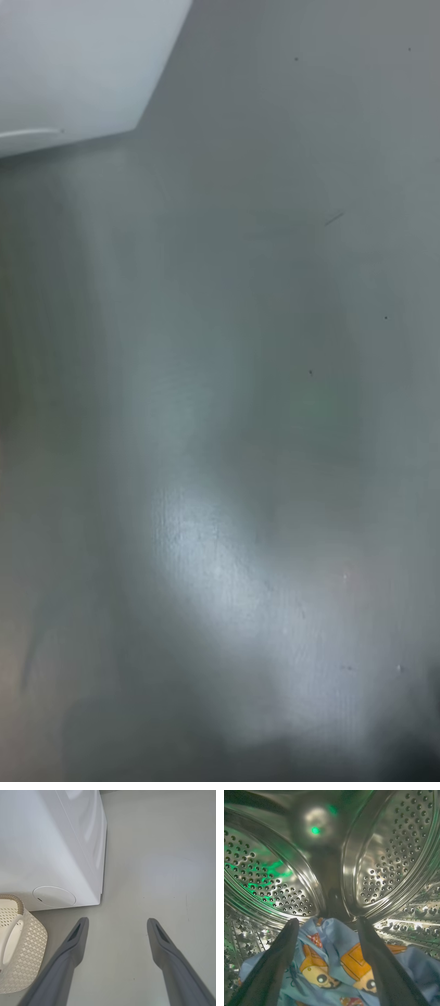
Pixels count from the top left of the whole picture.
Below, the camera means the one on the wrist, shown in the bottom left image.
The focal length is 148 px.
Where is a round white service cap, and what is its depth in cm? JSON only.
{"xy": [54, 896], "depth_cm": 38.6}
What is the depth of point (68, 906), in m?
0.43
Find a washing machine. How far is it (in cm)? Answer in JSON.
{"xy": [26, 850], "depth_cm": 25.5}
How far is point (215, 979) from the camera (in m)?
0.28
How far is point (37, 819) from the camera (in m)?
0.21
